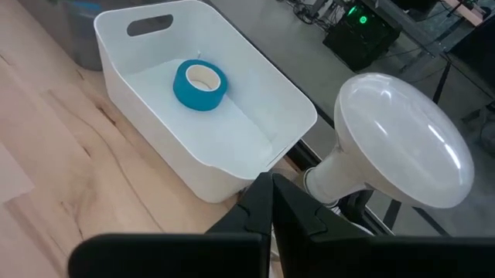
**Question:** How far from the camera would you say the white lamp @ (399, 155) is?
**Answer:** Approximately 12.8 centimetres

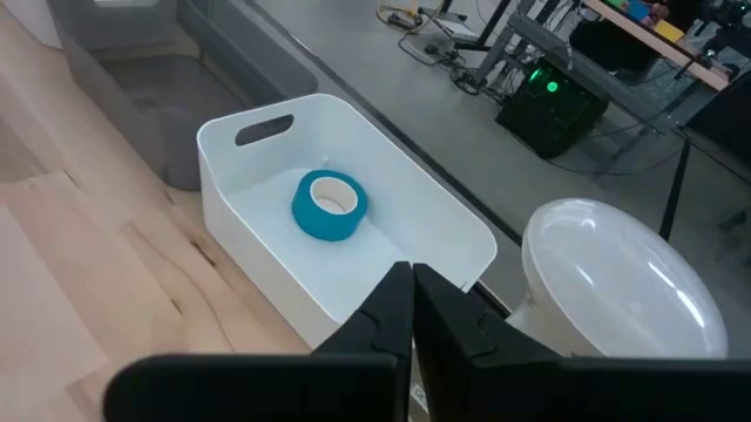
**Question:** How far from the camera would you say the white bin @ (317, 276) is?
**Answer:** Approximately 30.3 centimetres

